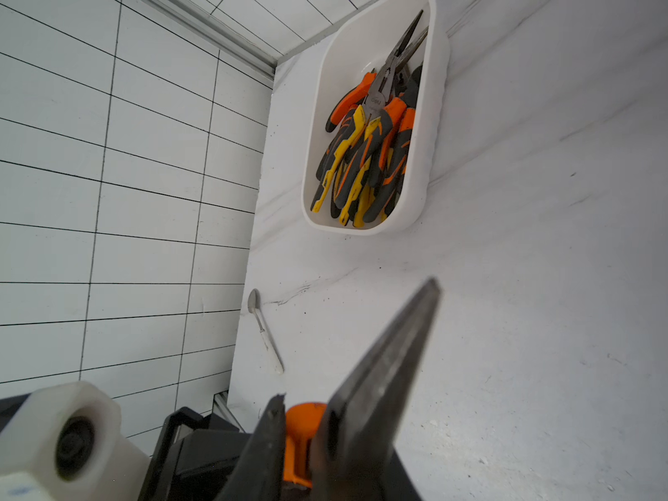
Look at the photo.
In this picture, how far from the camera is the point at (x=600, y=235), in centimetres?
approximately 22.7 cm
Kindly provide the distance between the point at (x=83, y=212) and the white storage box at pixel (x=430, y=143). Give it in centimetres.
approximately 54.5 cm
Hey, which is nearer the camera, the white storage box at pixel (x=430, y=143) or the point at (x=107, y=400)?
the point at (x=107, y=400)
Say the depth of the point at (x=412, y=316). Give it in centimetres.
approximately 5.7 cm
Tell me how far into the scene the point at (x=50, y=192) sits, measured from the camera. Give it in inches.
approximately 16.5 in
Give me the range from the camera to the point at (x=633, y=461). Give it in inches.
approximately 8.1 in
